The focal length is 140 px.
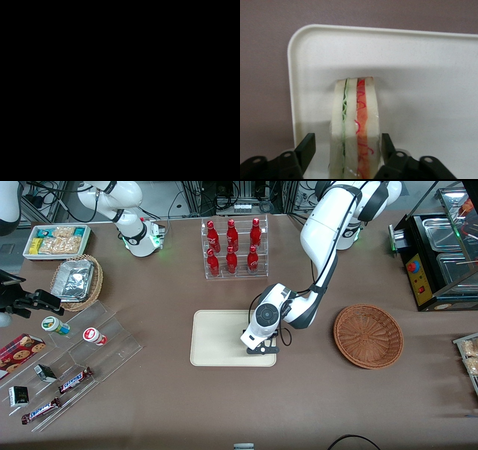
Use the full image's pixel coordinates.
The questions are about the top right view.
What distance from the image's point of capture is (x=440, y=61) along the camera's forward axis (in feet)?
0.598

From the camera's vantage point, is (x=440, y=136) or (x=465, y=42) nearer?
(x=465, y=42)

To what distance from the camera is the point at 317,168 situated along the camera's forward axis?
0.704ft

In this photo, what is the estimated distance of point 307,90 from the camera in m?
0.185

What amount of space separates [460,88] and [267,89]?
0.256m

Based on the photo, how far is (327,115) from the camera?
19.5 centimetres

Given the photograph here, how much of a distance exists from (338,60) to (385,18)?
7.4cm

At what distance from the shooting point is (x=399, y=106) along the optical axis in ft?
0.643

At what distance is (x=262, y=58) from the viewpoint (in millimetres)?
176

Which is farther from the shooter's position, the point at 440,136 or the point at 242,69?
the point at 440,136

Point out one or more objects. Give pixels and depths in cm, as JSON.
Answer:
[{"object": "cream tray", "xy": [425, 67], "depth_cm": 18.4}, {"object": "sandwich", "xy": [356, 127], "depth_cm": 14.7}]

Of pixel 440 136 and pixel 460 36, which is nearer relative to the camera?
pixel 460 36

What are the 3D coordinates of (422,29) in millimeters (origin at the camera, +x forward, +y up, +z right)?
(174, 75, 76)

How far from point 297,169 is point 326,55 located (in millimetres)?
126

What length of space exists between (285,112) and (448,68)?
0.224 meters

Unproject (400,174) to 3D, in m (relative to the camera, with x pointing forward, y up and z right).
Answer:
(0.086, -0.049, 0.024)

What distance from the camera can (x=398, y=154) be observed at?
10.9cm

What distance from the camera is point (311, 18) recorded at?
167mm
